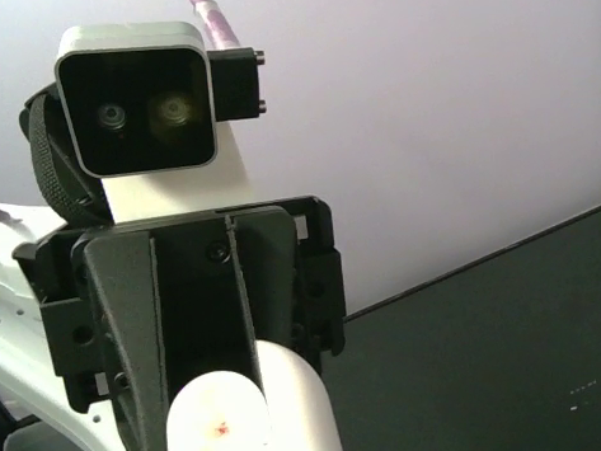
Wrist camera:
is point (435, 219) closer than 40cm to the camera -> no
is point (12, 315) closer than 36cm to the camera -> no
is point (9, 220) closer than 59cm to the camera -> yes
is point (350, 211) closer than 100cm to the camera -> yes
